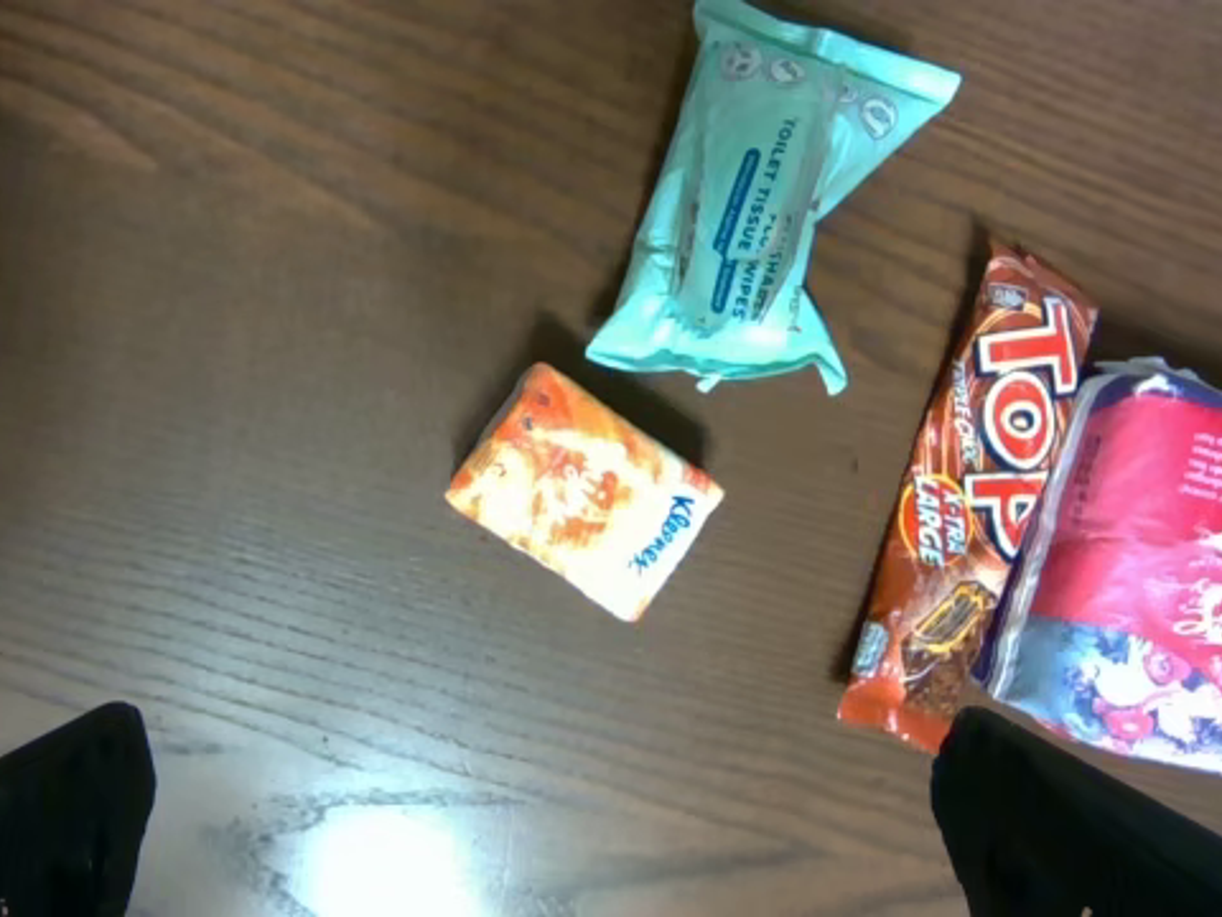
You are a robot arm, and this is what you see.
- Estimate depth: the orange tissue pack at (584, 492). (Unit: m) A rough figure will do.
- Around 0.26 m.
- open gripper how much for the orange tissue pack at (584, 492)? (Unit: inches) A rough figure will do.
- About 2 in, judging by the image.
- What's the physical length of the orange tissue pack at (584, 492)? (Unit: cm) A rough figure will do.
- I'd say 7 cm.
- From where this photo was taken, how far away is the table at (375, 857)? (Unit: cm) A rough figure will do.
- Roughly 29 cm from the viewpoint.
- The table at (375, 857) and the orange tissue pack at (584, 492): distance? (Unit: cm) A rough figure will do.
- It comes to 15 cm.
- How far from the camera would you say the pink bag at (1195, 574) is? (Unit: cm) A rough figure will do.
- Roughly 25 cm from the viewpoint.
